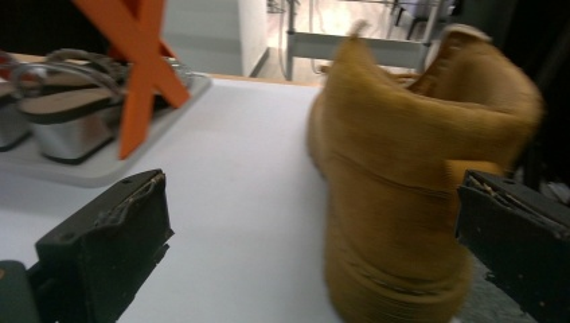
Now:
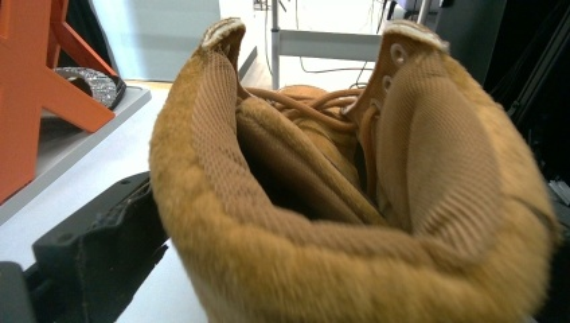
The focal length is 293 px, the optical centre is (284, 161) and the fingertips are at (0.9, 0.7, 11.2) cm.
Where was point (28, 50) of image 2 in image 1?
[152, 41]
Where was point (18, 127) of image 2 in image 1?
[142, 99]
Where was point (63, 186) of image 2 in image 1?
[163, 148]
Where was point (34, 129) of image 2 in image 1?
[149, 102]
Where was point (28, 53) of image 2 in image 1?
[152, 43]
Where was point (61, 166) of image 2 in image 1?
[158, 133]
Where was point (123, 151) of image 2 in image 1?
[201, 123]
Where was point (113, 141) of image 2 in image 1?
[193, 116]
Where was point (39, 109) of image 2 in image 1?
[153, 87]
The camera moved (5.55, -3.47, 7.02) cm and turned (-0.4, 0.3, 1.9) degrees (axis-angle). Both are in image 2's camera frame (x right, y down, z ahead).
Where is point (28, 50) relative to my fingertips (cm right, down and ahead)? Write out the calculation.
In image 1: (152, 41)
Lens distortion: small
Without the rotation = (152, 41) rotated by (0.4, -0.3, -1.9) degrees = (146, 43)
Parallax in x = 146 − 28 = 118 px
Pixels from centre = 146 − 284 = -138 px
Depth = (focal length × move right − pixels from centre × move ahead) ÷ parallax = (293 × 5.55 − (-138) × 7.02) ÷ 118 = (1626.15 − (-968.76)) ÷ 118 = 2594.91 ÷ 118 = 22.0 cm
Right of the camera ≈ -19.4 cm
Down from the camera ≈ -8.4 cm
Offset = (right, down, depth) − fingertips = (-19.4, -8.4, 22.0) − (0.9, 0.7, 11.2) = (-20.3, -9.1, 10.8) cm
Between the fingers? no
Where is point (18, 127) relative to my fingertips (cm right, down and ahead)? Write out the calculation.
In image 1: (142, 99)
Lens distortion: small
Without the rotation = (142, 99) rotated by (0.4, -0.3, -1.9) degrees = (138, 101)
Parallax in x = 138 − 18 = 120 px
Pixels from centre = 138 − 284 = -146 px
Depth = (focal length × move right − pixels from centre × move ahead) ÷ parallax = (293 × 5.55 − (-146) × 7.02) ÷ 120 = (1626.15 − (-1024.92)) ÷ 120 = 2651.07 ÷ 120 = 22.1 cm
Right of the camera ≈ -20.3 cm
Down from the camera ≈ -2.6 cm
Offset = (right, down, depth) − fingertips = (-20.3, -2.6, 22.1) − (0.9, 0.7, 11.2) = (-21.2, -3.3, 10.9) cm
Between the fingers? no
